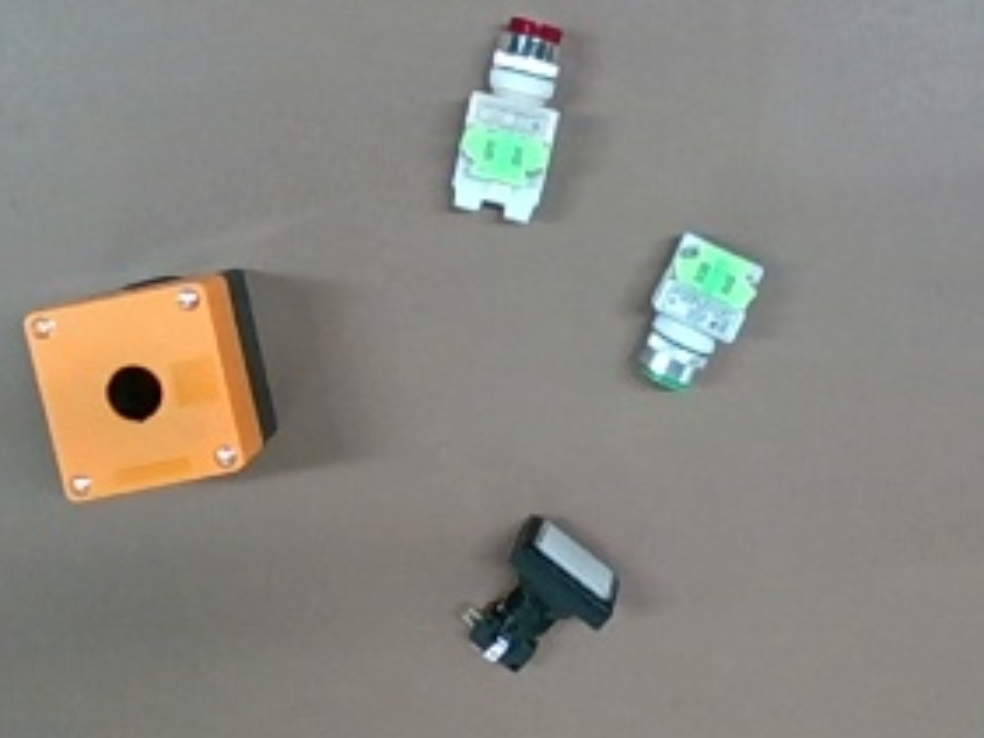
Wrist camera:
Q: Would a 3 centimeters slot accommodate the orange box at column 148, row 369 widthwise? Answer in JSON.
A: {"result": false}
